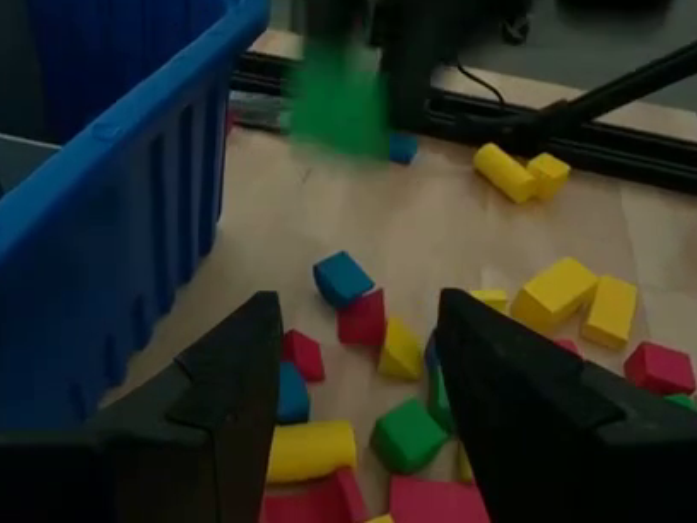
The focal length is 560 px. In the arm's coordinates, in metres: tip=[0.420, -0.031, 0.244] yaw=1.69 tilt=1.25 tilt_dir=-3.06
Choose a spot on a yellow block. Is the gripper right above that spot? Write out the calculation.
Yellow block: pixel (313, 448)
Spot straight below the gripper: below the picture
Gap right in the picture ≈ 0.013 m
Gap up in the picture ≈ 0.088 m
Picture right, in the arm's axes = (cos(yaw), sin(yaw)) = (cos(1.69), sin(1.69)) = (-0.119, 0.993)
Picture up, in the arm's axes = (-sin(yaw), cos(yaw)) = (-0.993, -0.119)
Move = gap right × picture right + gap up × picture up = 0.013 × (-0.119, 0.993) + 0.088 × (-0.993, -0.119) = (-0.089, 0.002) m
New position = tip + move = (0.420, -0.031) + (-0.089, 0.002) = (0.331, -0.029) m
Distance to move = √((-0.089)² + 0.002²) = 0.089 m
Lined up (within 0.02 m)? 0.089 ≥ 0.02, so no
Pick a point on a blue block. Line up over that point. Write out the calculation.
Blue block: pixel (294, 404)
Spot straight below the gripper: below the picture
Gap right in the picture ≈ 0.002 m
Gap up in the picture ≈ 0.116 m
Picture right, in the arm's axes = (cos(yaw), sin(yaw)) = (cos(1.69), sin(1.69)) = (-0.119, 0.993)
Picture up, in the arm's axes = (-sin(yaw), cos(yaw)) = (-0.993, -0.119)
Move = gap right × picture right + gap up × picture up = 0.002 × (-0.119, 0.993) + 0.116 × (-0.993, -0.119) = (-0.115, -0.012) m
New position = tip + move = (0.420, -0.031) + (-0.115, -0.012) = (0.305, -0.043) m
Distance to move = √((-0.115)² + (-0.012)²) = 0.116 m
Lined up already (within 0.02 m)? 0.116 ≥ 0.02, so no
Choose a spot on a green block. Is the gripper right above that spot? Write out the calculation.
Green block: pixel (407, 434)
Spot straight below the gripper: below the picture
Gap right in the picture ≈ 0.069 m
Gap up in the picture ≈ 0.102 m
Picture right, in the arm's axes = (cos(yaw), sin(yaw)) = (cos(1.69), sin(1.69)) = (-0.119, 0.993)
Picture up, in the arm's axes = (-sin(yaw), cos(yaw)) = (-0.993, -0.119)
Move = gap right × picture right + gap up × picture up = 0.069 × (-0.119, 0.993) + 0.102 × (-0.993, -0.119) = (-0.109, 0.056) m
New position = tip + move = (0.420, -0.031) + (-0.109, 0.056) = (0.311, 0.025) m
Distance to move = √((-0.109)² + 0.056²) = 0.123 m
Lined up (within 0.02 m)? 0.123 ≥ 0.02, so no
